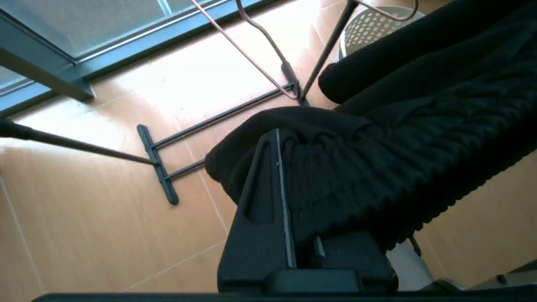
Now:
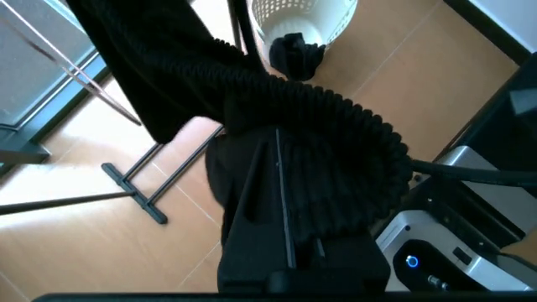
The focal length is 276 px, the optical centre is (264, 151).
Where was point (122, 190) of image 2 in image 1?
[148, 156]
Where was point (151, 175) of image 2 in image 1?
[179, 153]
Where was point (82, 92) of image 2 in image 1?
[151, 50]
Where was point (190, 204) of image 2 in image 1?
[205, 195]
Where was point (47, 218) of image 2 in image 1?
[67, 155]
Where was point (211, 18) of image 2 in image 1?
[292, 28]
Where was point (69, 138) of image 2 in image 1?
[119, 88]
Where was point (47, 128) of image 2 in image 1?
[102, 72]
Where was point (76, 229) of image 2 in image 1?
[90, 176]
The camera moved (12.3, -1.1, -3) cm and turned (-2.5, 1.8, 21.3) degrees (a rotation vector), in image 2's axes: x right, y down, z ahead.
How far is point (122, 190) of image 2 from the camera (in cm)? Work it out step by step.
Same point in image 1: (148, 156)
Lens distortion: small
Without the rotation = (148, 156) rotated by (2.5, -1.8, -21.3) degrees = (146, 188)
Shift in x = 146 - 122 = 24 px
Pixels from centre = 146 - 264 = -118 px
Depth = (focal length * move right - pixels from centre * move ahead) / shift = (276 * 12.3 - (-118) * (-3)) / 24 = (3394.8 - 354) / 24 = 3040.8 / 24 = 126.7 cm
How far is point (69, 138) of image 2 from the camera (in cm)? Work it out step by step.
Same point in image 1: (119, 88)
Lens distortion: small
Without the rotation = (119, 88) rotated by (2.5, -1.8, -21.3) degrees = (91, 135)
Shift in x = 91 - 69 = 22 px
Pixels from centre = 91 - 264 = -173 px
Depth = (focal length * move right - pixels from centre * move ahead) / shift = (276 * 12.3 - (-173) * (-3)) / 22 = (3394.8 - 519) / 22 = 2875.8 / 22 = 130.7 cm
